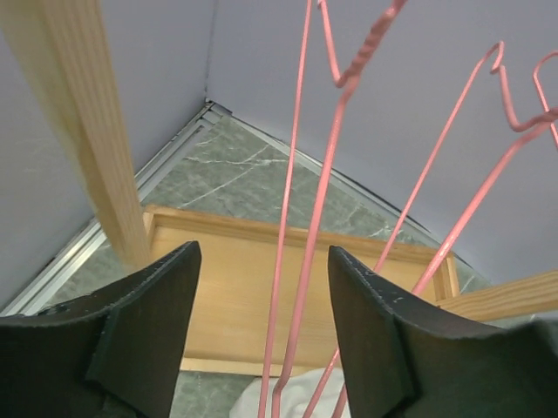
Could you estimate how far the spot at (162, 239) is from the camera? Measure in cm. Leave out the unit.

56.8

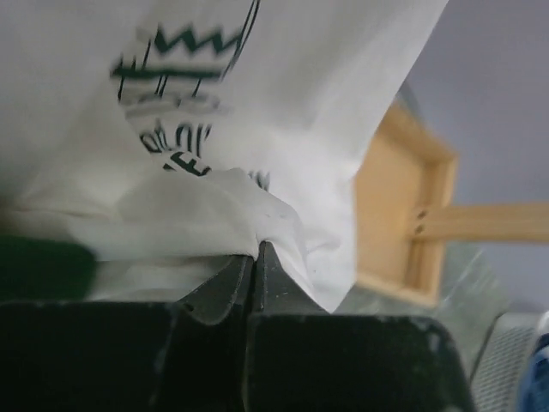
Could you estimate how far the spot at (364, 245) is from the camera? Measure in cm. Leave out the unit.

45.5

